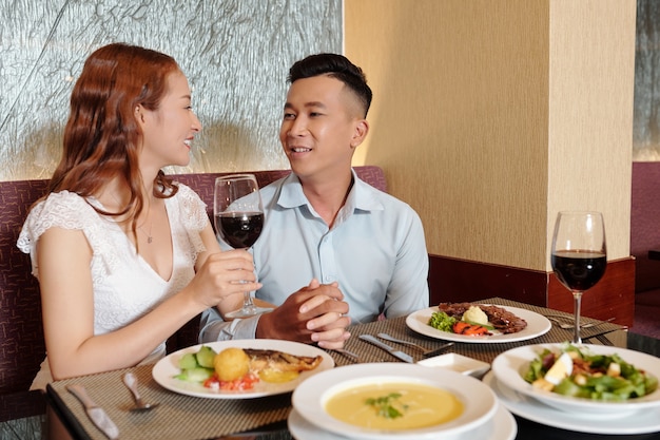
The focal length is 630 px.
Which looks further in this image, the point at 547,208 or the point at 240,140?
the point at 240,140

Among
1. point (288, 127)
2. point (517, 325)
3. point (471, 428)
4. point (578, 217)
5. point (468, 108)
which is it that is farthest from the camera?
point (468, 108)

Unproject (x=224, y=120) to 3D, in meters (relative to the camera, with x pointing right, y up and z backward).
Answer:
(-0.46, 0.43, -2.75)

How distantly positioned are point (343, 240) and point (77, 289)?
0.91 m

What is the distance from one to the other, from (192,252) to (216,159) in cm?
92

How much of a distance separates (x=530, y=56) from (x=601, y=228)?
54.0 inches

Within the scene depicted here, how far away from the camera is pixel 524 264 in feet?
7.95

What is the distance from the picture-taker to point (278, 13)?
2.88 m

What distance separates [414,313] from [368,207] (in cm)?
67

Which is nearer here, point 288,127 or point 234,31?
point 288,127

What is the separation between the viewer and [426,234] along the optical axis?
2918 millimetres

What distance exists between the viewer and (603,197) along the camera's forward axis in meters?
2.52

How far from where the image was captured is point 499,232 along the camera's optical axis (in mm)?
2535

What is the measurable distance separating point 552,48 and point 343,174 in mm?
895

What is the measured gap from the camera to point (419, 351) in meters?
1.26

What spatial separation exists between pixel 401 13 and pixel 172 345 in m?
1.84

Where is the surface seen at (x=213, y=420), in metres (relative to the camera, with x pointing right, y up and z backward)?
(-0.17, -0.30, -0.94)

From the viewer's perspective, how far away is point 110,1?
2424 millimetres

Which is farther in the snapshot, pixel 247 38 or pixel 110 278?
pixel 247 38

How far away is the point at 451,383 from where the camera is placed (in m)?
0.92

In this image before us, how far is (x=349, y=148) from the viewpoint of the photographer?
7.31 feet

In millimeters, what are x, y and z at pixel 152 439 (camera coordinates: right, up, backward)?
(-250, -309, -884)

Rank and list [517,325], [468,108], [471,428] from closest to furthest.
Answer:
[471,428] → [517,325] → [468,108]
